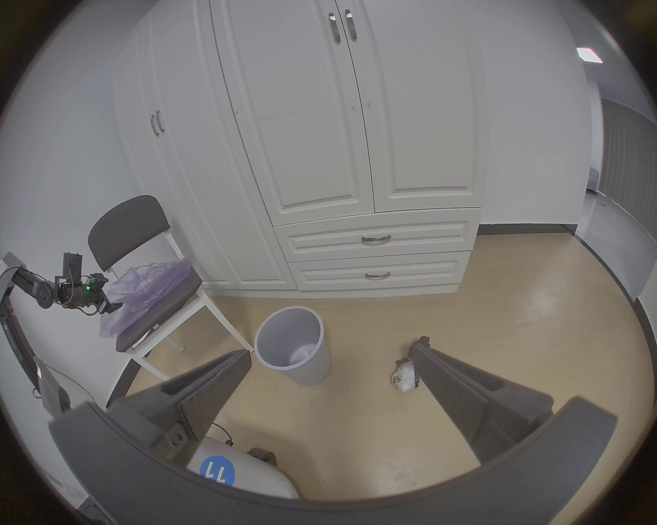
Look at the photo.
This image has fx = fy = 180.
Between the surface at column 173, row 268 and the surface at column 300, row 347, the one that lies farther from the camera is the surface at column 300, row 347.
In the real scene, the surface at column 337, row 364 and the surface at column 173, row 268 are separated by 700 mm, point to point.
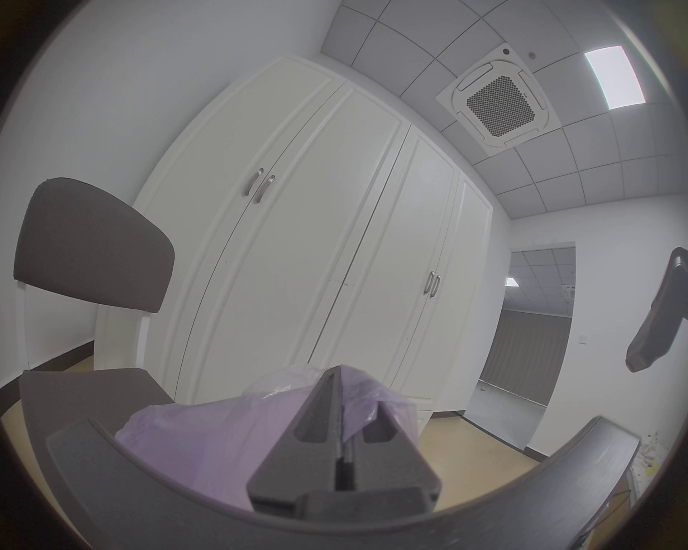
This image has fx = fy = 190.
In the real scene, the surface at column 304, row 131 and the surface at column 369, row 368 are separated by 956 mm, point to point.
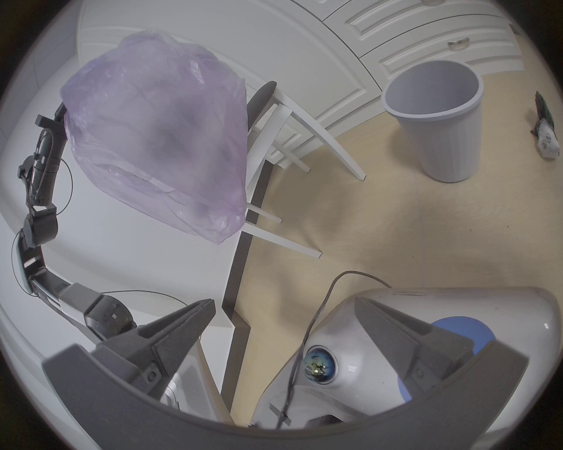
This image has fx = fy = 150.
In the real scene, the surface at column 385, row 234 and the surface at column 387, row 131 are separated by 424 mm, point to point.
